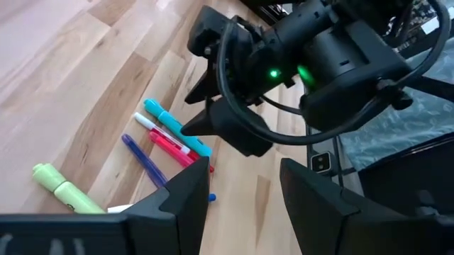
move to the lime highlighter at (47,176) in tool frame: Left by 7 inches, down by 2 inches, forward by 4 inches.
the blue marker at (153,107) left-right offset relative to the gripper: Left by 5 inches.
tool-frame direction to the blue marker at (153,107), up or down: Down.
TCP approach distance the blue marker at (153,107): 9 inches.
